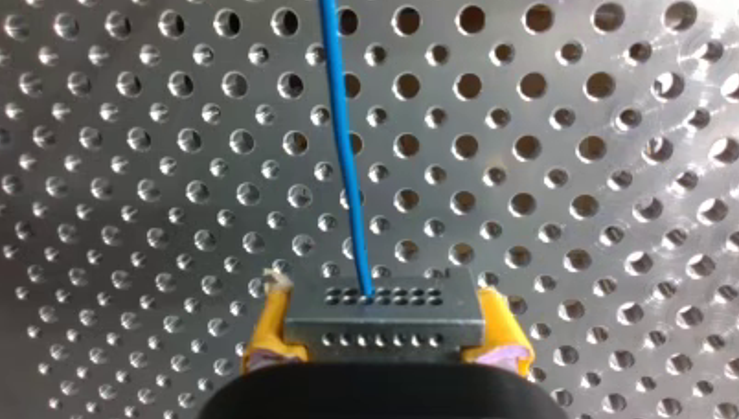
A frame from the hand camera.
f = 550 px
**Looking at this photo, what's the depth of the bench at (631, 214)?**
about 18.5 cm

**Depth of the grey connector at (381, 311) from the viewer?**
about 11.5 cm

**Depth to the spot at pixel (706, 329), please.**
about 19.5 cm

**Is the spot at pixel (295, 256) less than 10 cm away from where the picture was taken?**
no

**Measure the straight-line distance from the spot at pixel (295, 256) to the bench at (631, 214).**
about 12.2 cm

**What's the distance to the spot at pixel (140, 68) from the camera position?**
about 19.9 cm

